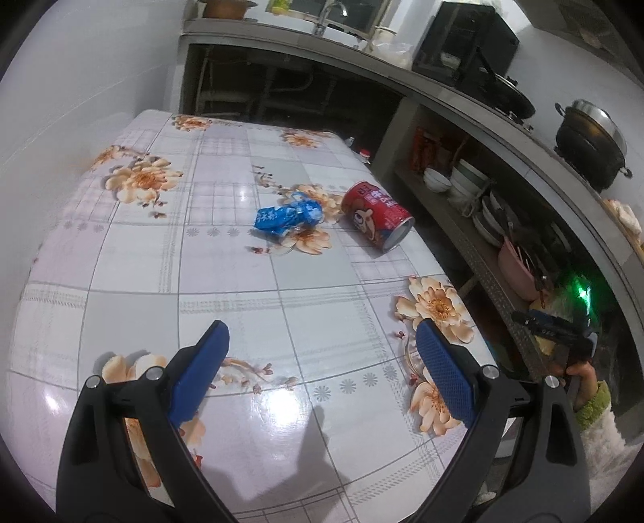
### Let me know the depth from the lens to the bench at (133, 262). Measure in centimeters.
Around 20.0 cm.

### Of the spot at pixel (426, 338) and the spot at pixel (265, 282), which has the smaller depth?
The spot at pixel (426, 338) is closer.

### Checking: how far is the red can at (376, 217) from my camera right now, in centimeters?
Depth: 31.3 cm.

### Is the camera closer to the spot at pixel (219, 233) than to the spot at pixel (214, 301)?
no

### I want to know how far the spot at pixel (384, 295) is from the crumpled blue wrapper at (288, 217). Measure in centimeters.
Somewhere around 14.8 cm.

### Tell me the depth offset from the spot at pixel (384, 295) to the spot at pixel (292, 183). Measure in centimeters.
Around 10.7 cm deeper.

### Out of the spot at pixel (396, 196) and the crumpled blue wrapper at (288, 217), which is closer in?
Closer: the crumpled blue wrapper at (288, 217)

